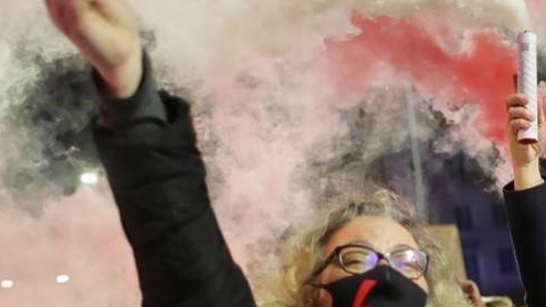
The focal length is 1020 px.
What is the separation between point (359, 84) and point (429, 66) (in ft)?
1.18

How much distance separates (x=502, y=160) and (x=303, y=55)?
1575 millimetres

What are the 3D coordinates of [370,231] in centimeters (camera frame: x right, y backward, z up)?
(24, -252, -19)

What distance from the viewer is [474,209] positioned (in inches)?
1161

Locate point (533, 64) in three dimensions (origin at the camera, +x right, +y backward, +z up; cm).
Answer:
(71, -274, 25)

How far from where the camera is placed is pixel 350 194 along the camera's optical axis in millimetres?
2699

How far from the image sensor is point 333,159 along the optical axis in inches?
211

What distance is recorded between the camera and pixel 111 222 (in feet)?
17.5

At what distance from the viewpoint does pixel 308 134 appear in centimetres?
526

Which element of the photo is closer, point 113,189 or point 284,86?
point 113,189

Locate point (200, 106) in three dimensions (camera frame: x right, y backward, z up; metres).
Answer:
(-0.33, -4.88, 0.22)

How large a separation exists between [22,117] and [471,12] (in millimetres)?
2060

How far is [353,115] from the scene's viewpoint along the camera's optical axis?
526 cm

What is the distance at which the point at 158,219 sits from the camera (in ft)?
6.09

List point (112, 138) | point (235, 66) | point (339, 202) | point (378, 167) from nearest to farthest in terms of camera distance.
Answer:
1. point (112, 138)
2. point (339, 202)
3. point (235, 66)
4. point (378, 167)

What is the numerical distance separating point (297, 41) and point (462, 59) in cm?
83

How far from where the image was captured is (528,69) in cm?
274

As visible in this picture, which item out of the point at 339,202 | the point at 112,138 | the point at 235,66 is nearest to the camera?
the point at 112,138

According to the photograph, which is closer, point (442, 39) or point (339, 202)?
point (339, 202)

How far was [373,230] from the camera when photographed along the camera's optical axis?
8.28 feet

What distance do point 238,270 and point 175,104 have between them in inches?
13.4

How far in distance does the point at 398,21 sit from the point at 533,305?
2.51 m

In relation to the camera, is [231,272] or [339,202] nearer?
[231,272]
